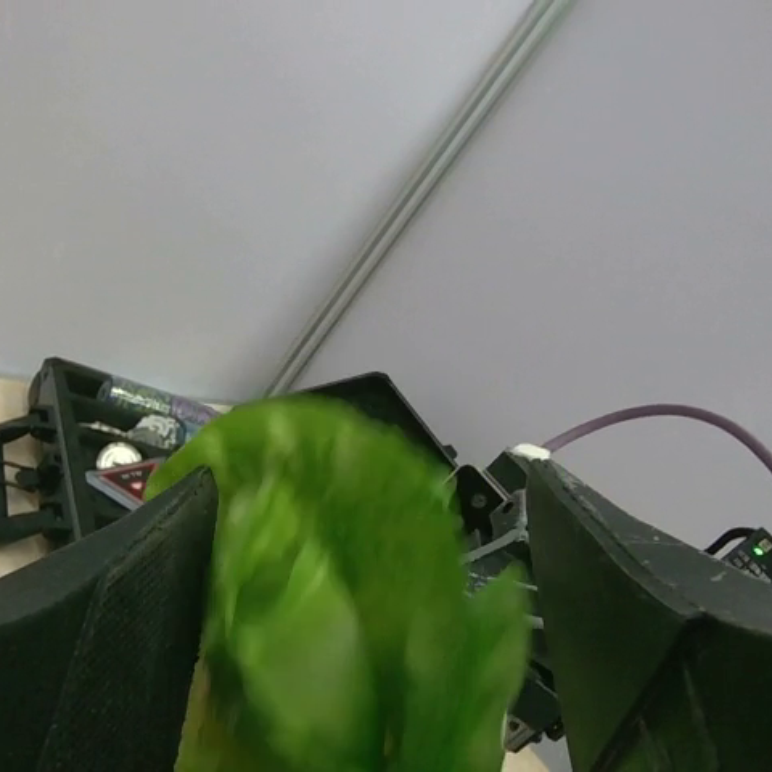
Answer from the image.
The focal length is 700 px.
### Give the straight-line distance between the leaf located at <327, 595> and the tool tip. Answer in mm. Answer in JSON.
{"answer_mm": 30}

